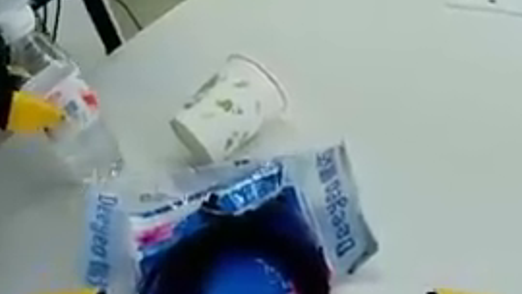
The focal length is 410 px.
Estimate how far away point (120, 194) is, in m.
0.320
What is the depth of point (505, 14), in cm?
41.8
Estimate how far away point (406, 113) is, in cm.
33.4
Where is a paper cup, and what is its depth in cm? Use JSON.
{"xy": [229, 109], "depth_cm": 32.0}
